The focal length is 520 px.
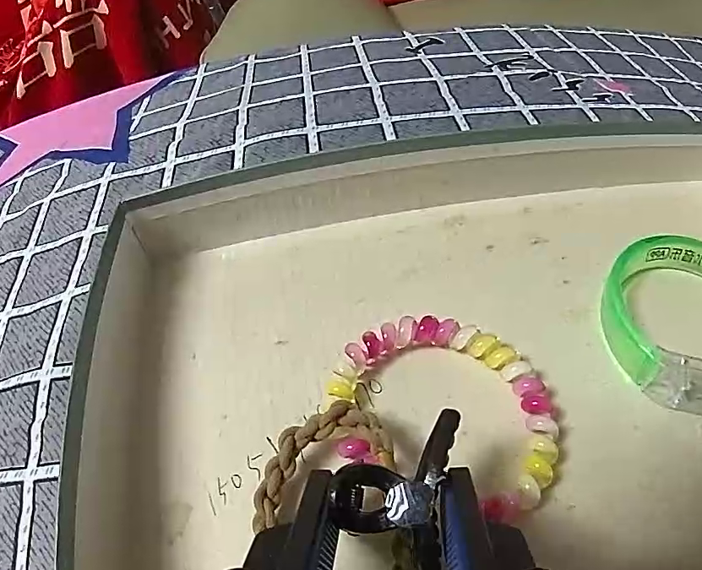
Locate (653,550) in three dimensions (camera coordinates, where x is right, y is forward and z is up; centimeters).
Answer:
(8.2, 11.1, -7.1)

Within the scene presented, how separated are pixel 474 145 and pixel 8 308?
0.221 metres

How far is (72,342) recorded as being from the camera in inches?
7.44

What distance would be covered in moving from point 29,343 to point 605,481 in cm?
22.4

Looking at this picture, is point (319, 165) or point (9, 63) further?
point (9, 63)

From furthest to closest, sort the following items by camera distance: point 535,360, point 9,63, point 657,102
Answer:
point 9,63
point 657,102
point 535,360

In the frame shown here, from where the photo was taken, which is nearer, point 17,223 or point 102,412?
point 102,412

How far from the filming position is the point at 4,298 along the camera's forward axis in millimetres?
217

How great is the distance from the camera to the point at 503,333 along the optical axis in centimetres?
16.6

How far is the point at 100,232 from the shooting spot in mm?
237

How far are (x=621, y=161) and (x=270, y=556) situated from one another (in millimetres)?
210

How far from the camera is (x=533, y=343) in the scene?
0.162 meters

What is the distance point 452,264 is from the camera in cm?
19.0

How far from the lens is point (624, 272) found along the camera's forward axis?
16.5 cm

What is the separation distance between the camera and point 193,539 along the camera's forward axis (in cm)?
13.0

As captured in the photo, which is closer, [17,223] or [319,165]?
[319,165]

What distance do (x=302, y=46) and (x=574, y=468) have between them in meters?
0.348

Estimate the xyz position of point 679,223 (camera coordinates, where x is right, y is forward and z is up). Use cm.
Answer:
(14.4, 19.7, 3.2)

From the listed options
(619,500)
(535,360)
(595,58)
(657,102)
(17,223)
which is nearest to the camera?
(619,500)

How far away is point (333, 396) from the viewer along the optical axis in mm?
155

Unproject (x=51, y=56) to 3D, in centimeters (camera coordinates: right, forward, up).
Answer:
(-44.6, 62.9, 35.2)

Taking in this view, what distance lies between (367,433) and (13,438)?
0.137 m

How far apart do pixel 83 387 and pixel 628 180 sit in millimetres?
233
